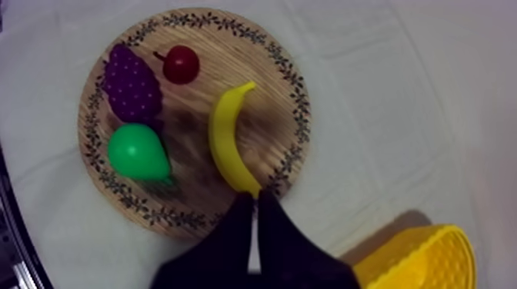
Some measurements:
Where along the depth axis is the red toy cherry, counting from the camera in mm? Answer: 338
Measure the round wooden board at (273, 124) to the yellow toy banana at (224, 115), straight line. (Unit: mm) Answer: 72
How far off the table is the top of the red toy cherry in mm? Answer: 40
